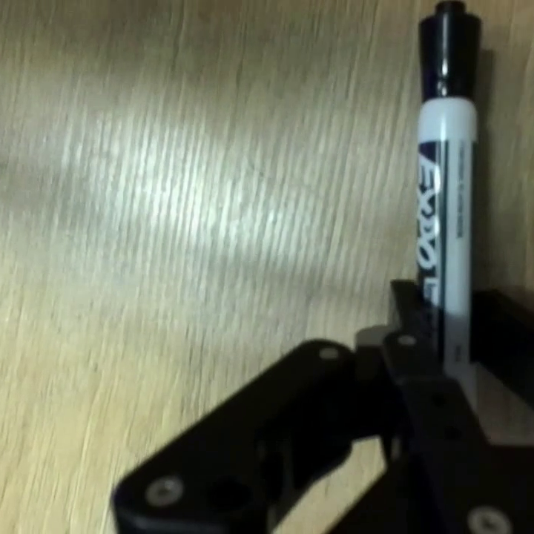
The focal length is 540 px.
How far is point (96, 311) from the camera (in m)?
0.22
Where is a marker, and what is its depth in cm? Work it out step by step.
Location: (450, 30)
Endpoints: (418, 203), (471, 204)
Size in pixels = sqrt((471 - 418)**2 + (204 - 203)**2) = 53 px
True size ~ 1.6 cm
Distance = focal length * true size / size in pixels = 540 * 1.6 / 53 = 16.3 cm
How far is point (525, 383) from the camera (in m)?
0.12
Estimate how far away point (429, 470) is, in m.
0.08
